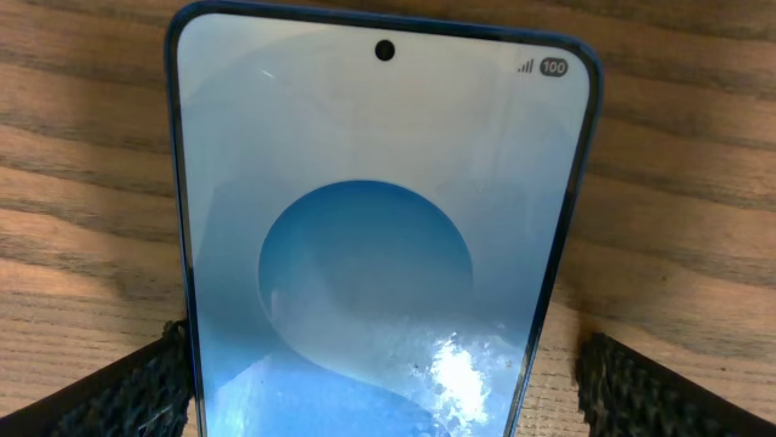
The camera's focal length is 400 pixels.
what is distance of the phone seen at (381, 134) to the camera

0.072 meters

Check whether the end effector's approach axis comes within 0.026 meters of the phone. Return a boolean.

false

